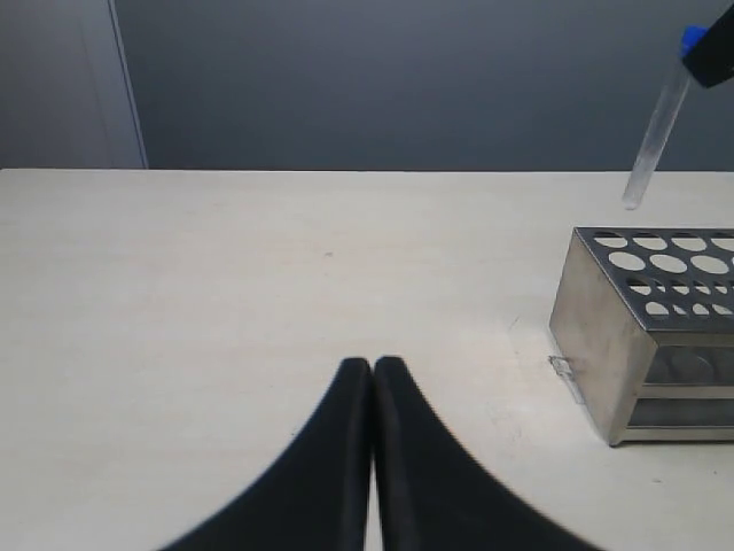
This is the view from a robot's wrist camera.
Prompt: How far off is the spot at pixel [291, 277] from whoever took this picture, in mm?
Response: approximately 500 millimeters

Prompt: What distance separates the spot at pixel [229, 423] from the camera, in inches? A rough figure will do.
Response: approximately 14 inches

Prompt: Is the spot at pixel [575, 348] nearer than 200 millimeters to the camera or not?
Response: nope

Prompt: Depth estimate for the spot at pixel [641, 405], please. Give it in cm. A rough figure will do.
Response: approximately 33 centimeters

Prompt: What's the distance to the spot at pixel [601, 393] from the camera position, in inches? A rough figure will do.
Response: approximately 14 inches

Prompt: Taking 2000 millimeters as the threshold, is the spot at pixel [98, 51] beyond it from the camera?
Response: nope

